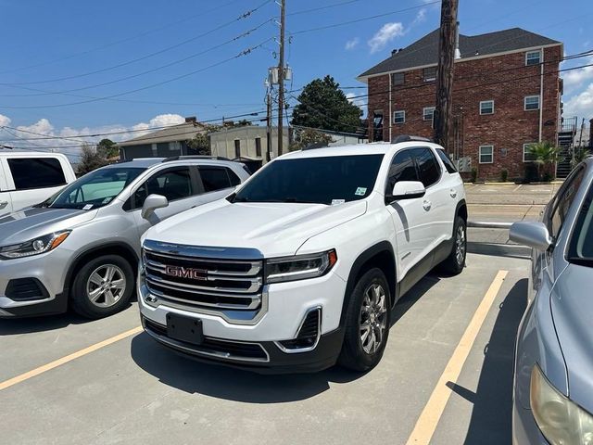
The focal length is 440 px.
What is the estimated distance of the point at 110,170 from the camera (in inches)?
233

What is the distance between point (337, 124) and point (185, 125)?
25655mm

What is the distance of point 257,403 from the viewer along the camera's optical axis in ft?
10.3

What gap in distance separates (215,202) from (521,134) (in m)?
30.2

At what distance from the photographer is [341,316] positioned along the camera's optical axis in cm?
304

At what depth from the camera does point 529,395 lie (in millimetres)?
1773

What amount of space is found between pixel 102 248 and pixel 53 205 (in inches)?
49.0

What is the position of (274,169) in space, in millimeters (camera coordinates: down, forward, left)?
(-578, 4750, 236)

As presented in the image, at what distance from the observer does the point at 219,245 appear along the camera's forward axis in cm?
300

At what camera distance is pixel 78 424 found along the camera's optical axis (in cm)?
299

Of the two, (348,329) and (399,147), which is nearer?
(348,329)

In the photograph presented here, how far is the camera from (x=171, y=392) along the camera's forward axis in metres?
3.33

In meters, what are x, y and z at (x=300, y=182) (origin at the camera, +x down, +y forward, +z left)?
(-0.40, 4.30, -0.04)

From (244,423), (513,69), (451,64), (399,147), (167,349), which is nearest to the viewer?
(244,423)

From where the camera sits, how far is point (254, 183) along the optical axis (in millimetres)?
4684

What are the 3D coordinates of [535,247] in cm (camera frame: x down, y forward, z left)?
(15, 276, -150)

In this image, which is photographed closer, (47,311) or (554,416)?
(554,416)

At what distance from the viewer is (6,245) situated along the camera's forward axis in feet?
14.5

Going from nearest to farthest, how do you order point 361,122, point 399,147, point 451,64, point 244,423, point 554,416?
point 554,416 → point 244,423 → point 399,147 → point 451,64 → point 361,122

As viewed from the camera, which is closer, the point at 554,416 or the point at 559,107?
the point at 554,416

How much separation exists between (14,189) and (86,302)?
4405mm

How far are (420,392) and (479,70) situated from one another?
31797 mm

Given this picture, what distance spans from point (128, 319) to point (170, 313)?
204 centimetres
